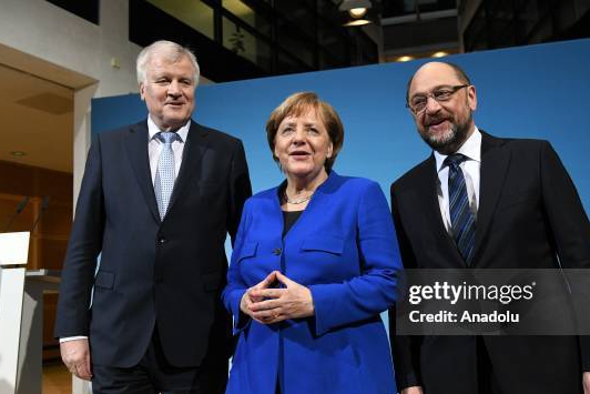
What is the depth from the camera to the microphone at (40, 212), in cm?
254.9
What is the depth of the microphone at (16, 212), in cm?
259.6
